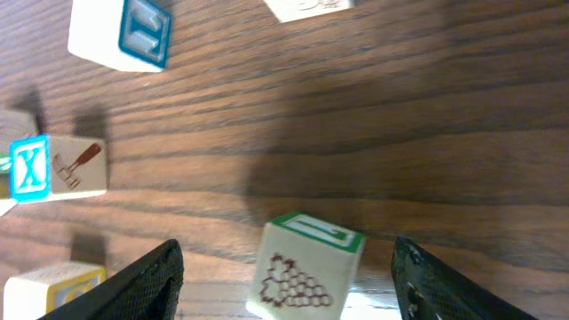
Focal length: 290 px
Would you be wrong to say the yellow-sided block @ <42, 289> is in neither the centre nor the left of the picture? yes
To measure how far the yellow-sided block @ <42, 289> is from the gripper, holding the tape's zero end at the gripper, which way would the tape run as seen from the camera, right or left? left
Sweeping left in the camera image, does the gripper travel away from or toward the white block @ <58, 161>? toward
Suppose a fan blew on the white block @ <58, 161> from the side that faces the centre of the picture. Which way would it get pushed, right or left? left
